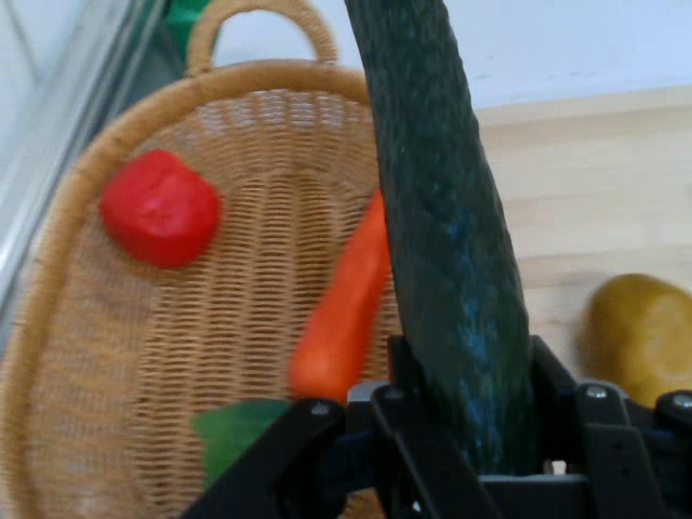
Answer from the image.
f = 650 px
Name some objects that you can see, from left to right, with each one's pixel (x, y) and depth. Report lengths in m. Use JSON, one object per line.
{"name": "wicker basket", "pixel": [110, 359], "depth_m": 0.435}
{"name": "red tomato", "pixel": [157, 208], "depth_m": 0.428}
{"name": "green vegetable", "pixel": [226, 433], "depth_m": 0.372}
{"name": "orange carrot", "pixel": [328, 359], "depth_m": 0.372}
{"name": "yellow potato", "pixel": [637, 334], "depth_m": 0.341}

